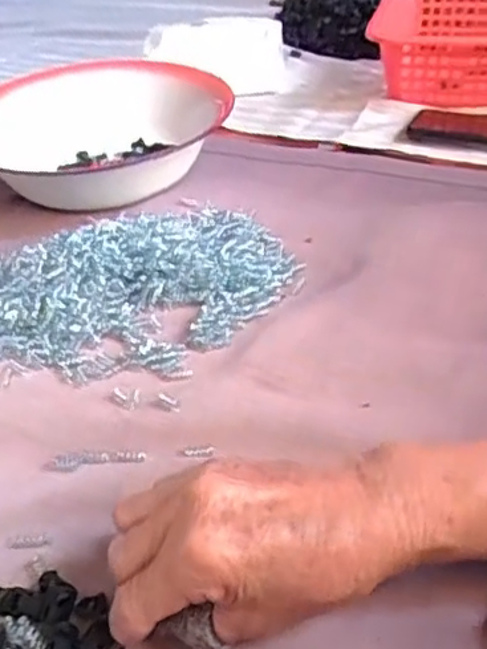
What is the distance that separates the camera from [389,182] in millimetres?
696

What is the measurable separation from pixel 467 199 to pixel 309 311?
0.22m

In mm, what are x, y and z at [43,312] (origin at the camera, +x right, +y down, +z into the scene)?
(-142, -8, 524)

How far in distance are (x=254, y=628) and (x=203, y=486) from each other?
0.212 feet

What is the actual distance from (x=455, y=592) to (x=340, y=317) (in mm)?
231

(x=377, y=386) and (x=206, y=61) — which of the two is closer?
(x=377, y=386)

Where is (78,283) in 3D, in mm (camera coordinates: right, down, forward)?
(-120, -30, 543)

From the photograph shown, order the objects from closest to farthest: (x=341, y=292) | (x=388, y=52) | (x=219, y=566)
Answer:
(x=219, y=566)
(x=341, y=292)
(x=388, y=52)

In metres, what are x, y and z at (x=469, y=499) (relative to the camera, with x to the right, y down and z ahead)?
(0.090, 0.070, 0.292)

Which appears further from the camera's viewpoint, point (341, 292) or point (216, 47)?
point (216, 47)

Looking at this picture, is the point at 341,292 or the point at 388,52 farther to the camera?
the point at 388,52

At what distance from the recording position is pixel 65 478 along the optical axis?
1.362 feet

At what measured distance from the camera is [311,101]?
892 mm

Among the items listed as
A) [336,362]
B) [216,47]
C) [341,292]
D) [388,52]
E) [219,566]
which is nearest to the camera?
[219,566]

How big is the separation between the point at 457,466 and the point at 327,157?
0.50m

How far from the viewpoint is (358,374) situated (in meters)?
0.47

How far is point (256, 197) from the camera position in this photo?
2.209 feet

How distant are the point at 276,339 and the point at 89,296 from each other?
14.3 centimetres

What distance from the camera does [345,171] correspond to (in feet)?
2.37

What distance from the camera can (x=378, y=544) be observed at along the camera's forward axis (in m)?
0.29

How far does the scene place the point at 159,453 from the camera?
0.42 metres

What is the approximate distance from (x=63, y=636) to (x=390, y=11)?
0.91 metres

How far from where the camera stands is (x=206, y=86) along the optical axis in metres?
0.76
